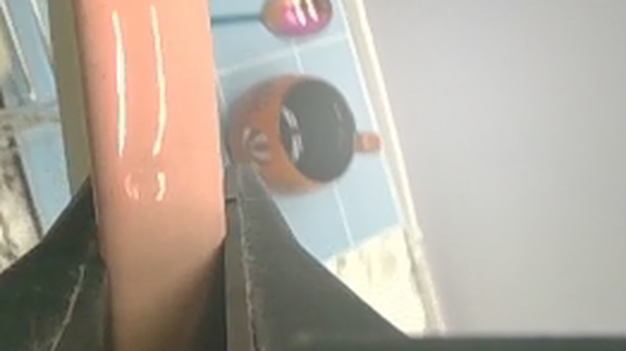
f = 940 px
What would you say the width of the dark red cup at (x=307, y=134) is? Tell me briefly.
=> Something like 3.4 inches.
